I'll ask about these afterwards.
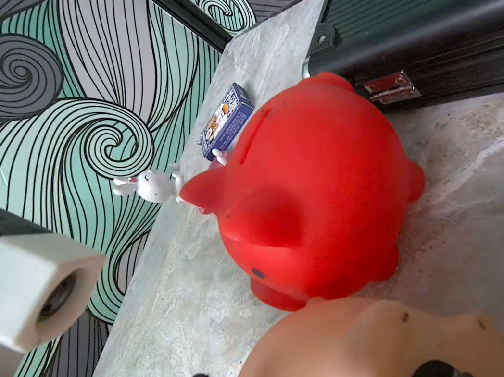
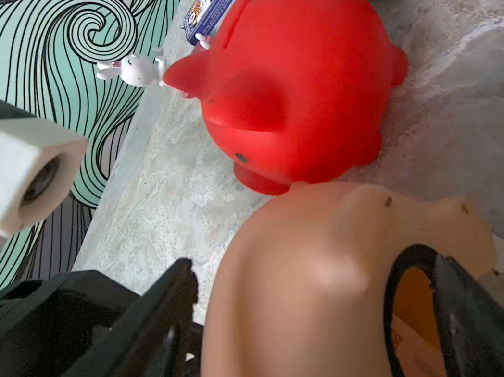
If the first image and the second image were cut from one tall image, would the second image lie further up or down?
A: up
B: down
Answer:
B
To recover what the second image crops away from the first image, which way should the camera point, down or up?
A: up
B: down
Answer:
A
